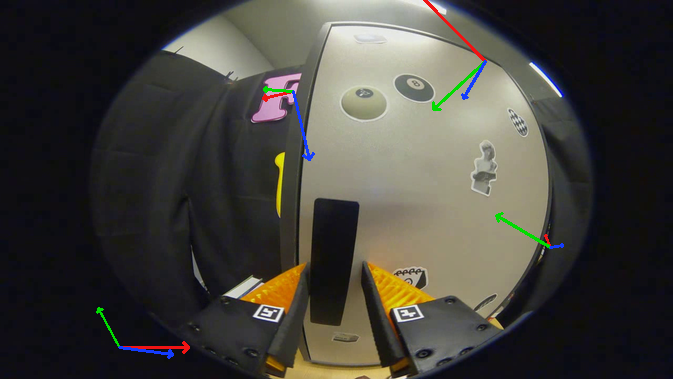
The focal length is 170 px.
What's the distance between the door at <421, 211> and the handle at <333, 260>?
Roughly 3.6 in in a straight line.

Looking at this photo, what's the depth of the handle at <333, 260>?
5.7 in or so.

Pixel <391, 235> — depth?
It's roughly 5.6 in from the lens.

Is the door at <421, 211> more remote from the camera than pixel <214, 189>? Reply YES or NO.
NO

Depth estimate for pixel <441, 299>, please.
About 2.5 in from the camera.

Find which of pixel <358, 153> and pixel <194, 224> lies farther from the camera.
Pixel <194, 224> sits farther back.

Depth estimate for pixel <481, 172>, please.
The depth is 5.0 in.

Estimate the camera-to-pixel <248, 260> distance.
Looks like 22.4 in.

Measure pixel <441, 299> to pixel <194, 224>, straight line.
roughly 35.5 in

